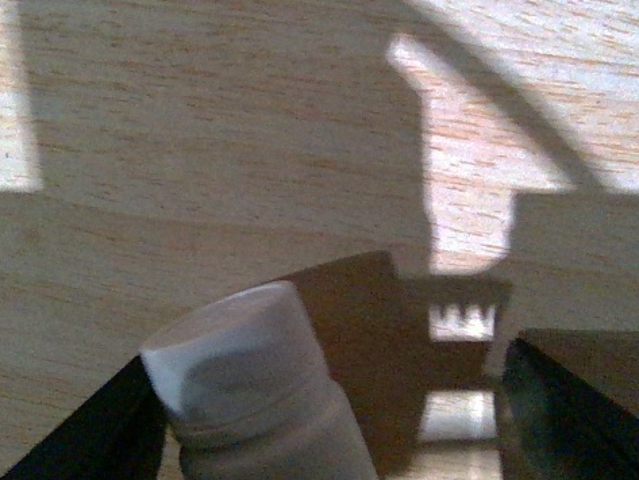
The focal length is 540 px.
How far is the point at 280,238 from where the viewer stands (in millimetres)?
102

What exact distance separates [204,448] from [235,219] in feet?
0.136

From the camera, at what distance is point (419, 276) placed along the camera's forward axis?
0.105m

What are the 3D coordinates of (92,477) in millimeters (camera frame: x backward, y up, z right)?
(-67, -30, -29)

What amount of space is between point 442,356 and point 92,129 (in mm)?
81

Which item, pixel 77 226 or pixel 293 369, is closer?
pixel 293 369

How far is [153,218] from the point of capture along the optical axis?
0.102m

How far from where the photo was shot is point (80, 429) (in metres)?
0.075

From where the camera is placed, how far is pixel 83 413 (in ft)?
0.256

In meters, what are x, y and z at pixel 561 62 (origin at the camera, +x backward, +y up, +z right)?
(-0.098, 0.032, 0.043)

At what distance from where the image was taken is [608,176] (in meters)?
0.102

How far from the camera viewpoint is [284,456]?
0.078 meters

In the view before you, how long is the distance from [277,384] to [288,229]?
0.106ft

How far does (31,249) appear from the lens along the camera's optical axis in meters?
0.102

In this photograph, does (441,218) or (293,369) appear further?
(441,218)

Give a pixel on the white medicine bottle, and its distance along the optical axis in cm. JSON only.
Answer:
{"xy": [264, 444], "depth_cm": 7.8}

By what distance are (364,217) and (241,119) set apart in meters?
0.029
